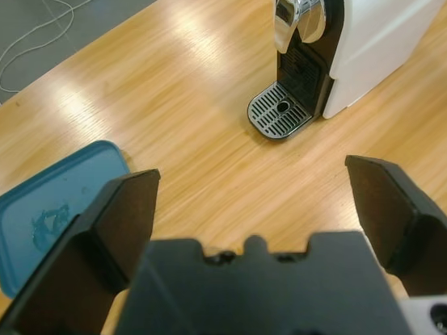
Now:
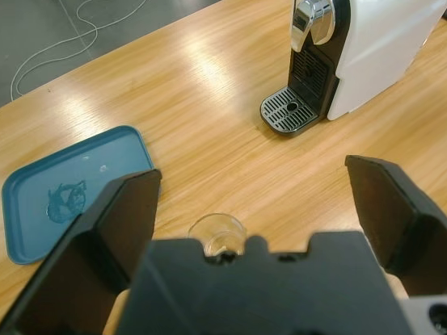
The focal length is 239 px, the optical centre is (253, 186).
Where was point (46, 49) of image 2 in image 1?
[23, 37]
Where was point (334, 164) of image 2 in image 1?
[332, 169]
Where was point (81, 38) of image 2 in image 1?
[57, 21]
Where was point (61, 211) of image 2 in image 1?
[48, 240]
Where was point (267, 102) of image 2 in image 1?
[254, 104]
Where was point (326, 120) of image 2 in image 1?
[322, 119]
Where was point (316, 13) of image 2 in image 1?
[302, 7]
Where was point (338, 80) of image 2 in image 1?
[332, 80]
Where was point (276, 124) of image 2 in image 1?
[266, 129]
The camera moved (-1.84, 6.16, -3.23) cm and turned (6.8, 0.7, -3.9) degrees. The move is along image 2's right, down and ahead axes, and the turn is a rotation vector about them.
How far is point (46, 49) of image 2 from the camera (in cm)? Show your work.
In image 1: (23, 37)
Lens distortion: too large to triangulate
Depth ≈ 166.3 cm
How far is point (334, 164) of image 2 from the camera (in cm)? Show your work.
In image 1: (332, 169)
Lens distortion: small
Without the rotation = (332, 169) rotated by (-6.8, -0.7, 3.9) degrees = (329, 203)
Shift in y = 203 − 164 = 39 px
Pixels from centre = 203 − 186 = 17 px
Depth = (focal length × move down − pixels from centre × move ahead) / shift = (239 × 6.16 − 17 × (-3.23)) / 39 = (1472.24 − (-54.91)) / 39 = 1527.15 / 39 = 39.2 cm
